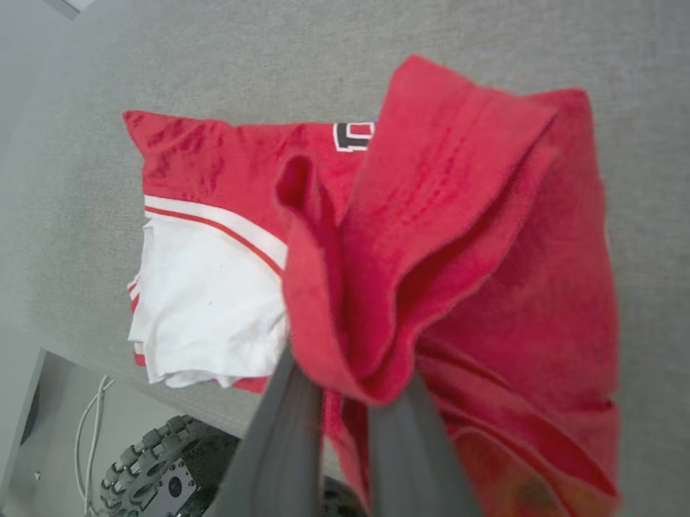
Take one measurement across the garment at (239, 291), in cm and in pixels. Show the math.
Actual size ≈ 15.9 cm
Endpoints: (235, 382), (247, 125)
Apparent size = √((247 - 235)² + (382 - 125)²) = 257 px
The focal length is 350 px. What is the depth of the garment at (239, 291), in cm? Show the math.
Depth = focal length · actual size / apparent size = 350 · 15.9 / 257 = 21.7 cm
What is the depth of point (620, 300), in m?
0.139
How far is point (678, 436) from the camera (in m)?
0.126
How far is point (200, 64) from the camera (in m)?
0.294
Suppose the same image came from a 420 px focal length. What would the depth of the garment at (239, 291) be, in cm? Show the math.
Depth = focal length · actual size / apparent size = 420 · 15.9 / 257 = 26.0 cm
